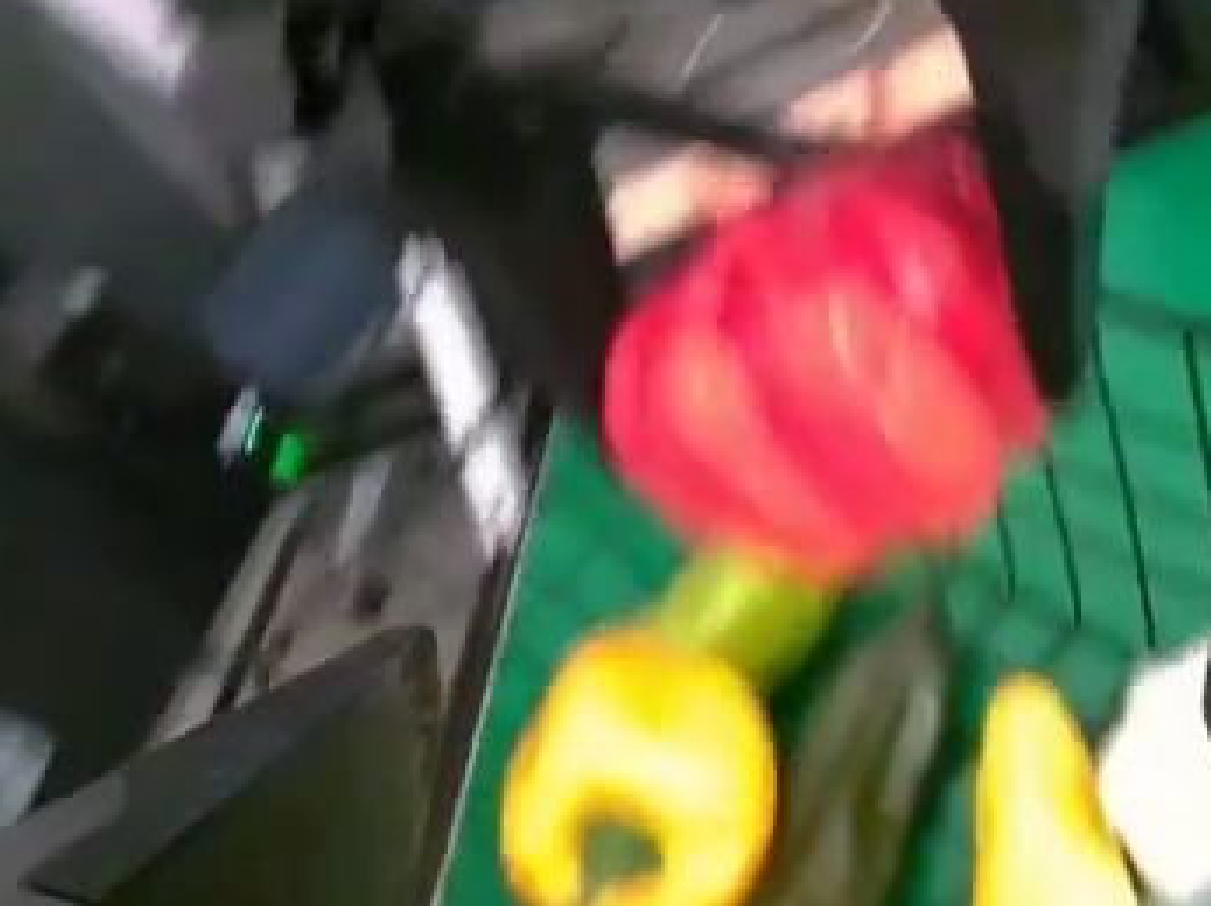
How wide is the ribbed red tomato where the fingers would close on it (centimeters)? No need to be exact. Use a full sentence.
The width of the ribbed red tomato is 7cm.

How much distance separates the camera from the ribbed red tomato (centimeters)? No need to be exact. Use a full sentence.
From the viewpoint of this photo, the ribbed red tomato is 17cm away.

